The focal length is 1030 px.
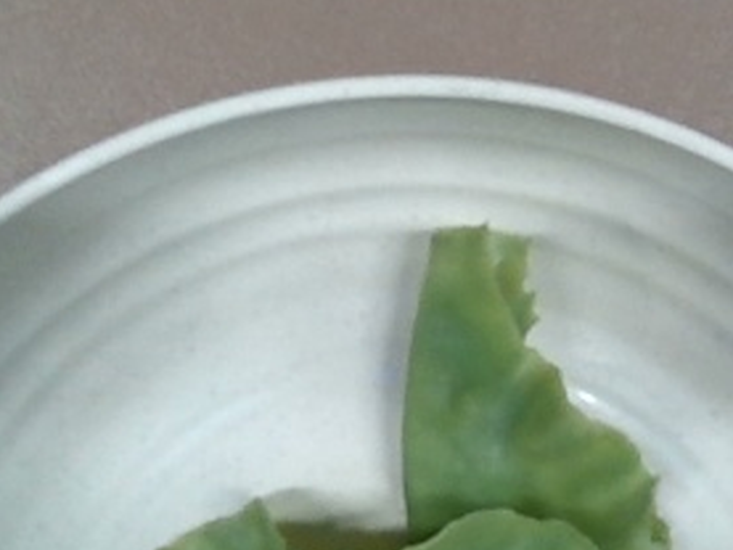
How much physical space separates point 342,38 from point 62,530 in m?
0.085

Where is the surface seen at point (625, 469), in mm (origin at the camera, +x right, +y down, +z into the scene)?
(37, 28, 142)

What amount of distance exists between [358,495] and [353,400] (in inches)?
0.56

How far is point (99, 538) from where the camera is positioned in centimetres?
15.6

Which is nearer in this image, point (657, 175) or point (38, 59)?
point (657, 175)

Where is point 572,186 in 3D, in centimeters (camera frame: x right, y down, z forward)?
(2.9, -1.2, 14.2)

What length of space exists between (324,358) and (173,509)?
0.032 m

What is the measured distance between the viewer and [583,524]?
140 mm

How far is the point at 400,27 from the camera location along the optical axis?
0.162 metres

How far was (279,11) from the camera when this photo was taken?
16.3cm

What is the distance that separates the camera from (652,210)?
0.141 metres

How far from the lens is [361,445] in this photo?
155mm

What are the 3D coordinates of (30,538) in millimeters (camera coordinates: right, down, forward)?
(-48, 38, 155)

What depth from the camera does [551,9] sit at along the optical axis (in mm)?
161

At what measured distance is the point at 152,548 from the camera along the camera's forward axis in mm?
156

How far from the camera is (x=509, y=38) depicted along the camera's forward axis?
0.529ft

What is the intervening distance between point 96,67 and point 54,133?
0.012 metres

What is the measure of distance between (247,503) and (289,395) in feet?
0.060

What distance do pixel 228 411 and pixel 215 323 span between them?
13 mm
